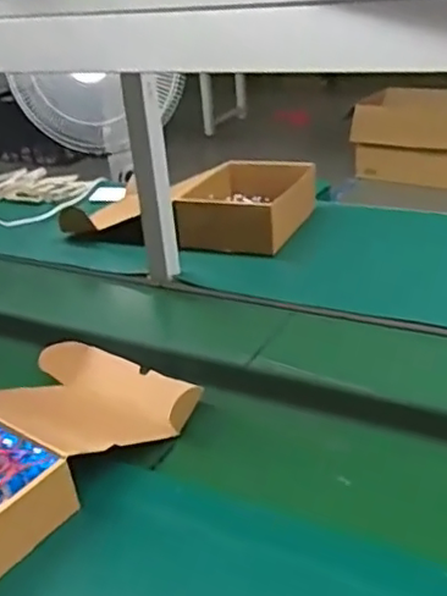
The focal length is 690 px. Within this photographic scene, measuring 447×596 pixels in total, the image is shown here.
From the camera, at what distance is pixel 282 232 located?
1202mm

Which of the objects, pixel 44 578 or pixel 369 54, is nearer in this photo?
pixel 44 578

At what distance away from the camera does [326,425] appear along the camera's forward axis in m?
0.783

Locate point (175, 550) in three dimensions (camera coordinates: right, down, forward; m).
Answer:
(-0.045, 0.236, 0.625)

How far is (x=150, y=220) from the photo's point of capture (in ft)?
3.561

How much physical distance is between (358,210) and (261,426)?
58.0cm

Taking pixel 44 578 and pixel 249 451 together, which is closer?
pixel 44 578

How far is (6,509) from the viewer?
0.602 meters

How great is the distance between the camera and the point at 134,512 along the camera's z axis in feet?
2.184

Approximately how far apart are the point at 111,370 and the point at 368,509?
1.223 ft

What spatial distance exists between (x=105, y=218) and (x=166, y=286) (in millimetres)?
266

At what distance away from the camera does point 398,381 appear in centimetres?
97.2

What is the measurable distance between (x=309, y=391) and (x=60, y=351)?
32.3 centimetres

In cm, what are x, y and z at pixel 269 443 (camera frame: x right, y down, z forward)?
(5.1, 16.4, 76.2)

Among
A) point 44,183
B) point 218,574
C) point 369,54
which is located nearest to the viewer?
point 218,574

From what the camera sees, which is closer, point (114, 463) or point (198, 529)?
point (198, 529)

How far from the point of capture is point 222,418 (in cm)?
80.0

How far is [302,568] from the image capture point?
60.2 cm

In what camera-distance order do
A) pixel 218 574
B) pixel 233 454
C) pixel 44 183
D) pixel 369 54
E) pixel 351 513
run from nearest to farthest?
pixel 218 574, pixel 351 513, pixel 233 454, pixel 369 54, pixel 44 183

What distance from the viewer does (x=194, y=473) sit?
0.727m

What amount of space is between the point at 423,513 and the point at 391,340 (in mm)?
358

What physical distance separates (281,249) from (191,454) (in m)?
0.538

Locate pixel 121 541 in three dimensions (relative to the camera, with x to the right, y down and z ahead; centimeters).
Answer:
(-9.7, 23.2, 63.7)
